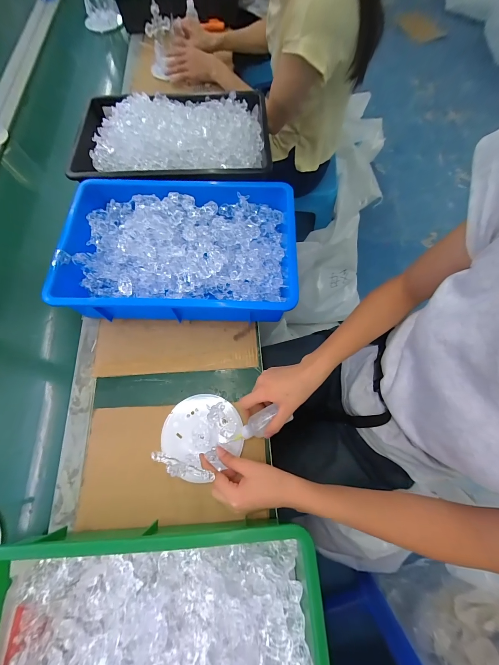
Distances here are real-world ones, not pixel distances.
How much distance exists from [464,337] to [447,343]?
17mm

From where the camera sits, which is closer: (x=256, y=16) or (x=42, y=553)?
(x=42, y=553)

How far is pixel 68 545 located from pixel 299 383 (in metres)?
0.344

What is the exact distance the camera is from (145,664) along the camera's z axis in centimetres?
29.7

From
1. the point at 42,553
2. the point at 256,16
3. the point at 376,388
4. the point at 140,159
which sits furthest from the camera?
the point at 256,16

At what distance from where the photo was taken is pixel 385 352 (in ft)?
1.387

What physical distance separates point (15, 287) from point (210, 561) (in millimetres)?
1086

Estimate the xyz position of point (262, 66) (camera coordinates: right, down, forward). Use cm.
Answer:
(6.1, -129.6, 125.3)

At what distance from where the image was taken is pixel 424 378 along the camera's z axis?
0.294 metres

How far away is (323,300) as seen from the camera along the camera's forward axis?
1.153 meters

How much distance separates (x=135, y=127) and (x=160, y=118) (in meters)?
0.054

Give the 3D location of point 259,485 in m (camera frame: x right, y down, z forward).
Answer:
(0.013, 0.194, 0.325)

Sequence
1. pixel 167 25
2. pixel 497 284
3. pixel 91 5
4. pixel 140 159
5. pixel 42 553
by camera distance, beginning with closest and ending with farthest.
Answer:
1. pixel 497 284
2. pixel 42 553
3. pixel 140 159
4. pixel 167 25
5. pixel 91 5

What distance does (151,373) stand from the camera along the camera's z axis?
18.26 inches

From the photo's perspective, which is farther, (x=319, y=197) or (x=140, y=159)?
(x=319, y=197)

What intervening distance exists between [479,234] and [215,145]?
496mm

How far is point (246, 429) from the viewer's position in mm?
408

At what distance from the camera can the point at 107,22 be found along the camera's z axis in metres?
0.920

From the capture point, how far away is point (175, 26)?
0.753m

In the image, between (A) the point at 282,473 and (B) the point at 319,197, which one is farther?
(B) the point at 319,197

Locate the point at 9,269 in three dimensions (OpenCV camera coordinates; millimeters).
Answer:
(-827, -218, 888)

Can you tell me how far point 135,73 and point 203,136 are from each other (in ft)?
1.782

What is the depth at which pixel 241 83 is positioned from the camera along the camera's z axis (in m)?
0.753
